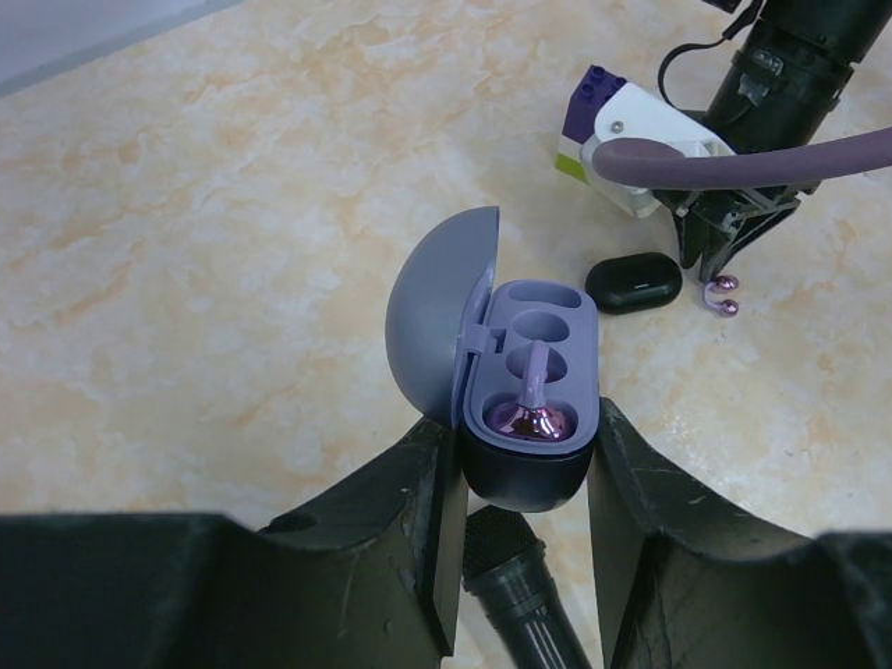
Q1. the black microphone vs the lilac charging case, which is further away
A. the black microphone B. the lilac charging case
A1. A.

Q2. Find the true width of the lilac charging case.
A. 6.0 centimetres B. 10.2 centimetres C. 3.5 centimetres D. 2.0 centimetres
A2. A.

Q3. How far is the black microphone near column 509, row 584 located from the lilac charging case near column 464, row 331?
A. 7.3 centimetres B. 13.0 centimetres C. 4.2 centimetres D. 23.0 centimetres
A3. D.

